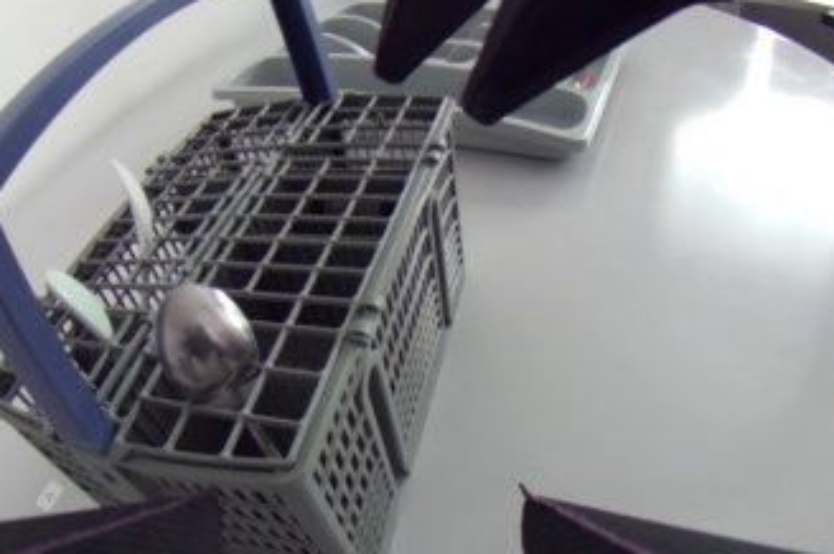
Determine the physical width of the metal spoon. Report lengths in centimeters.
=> 2.8
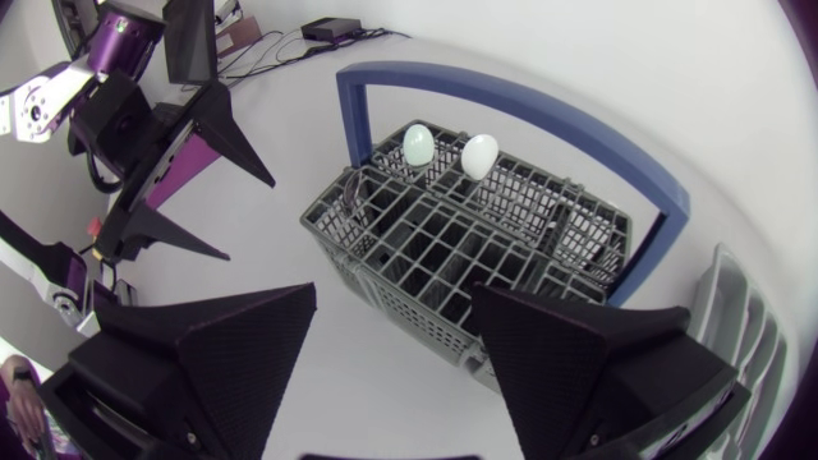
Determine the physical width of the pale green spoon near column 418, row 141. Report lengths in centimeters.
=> 2.6
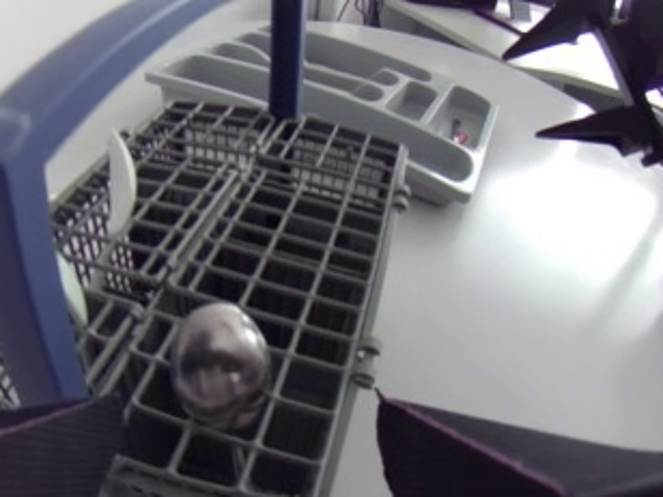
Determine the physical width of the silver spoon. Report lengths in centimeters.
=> 2.5
